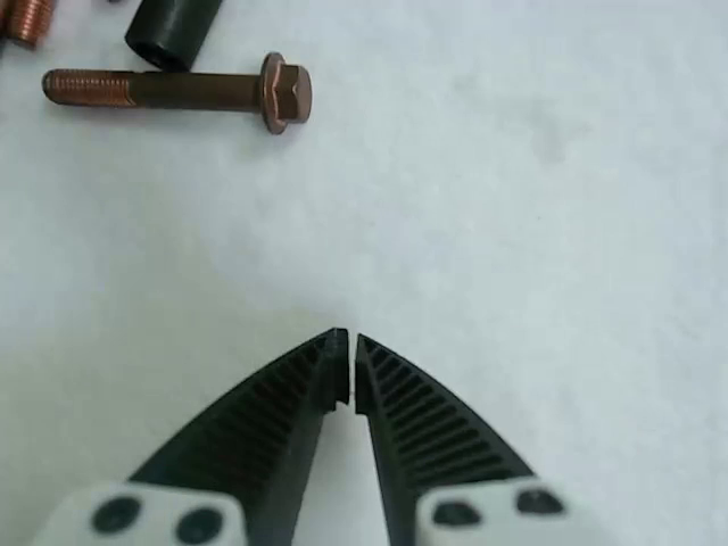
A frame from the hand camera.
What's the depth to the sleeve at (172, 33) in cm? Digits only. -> 13
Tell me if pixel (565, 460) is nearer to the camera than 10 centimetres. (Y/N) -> N.
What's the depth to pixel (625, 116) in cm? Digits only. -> 14
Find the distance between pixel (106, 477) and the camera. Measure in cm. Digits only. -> 14
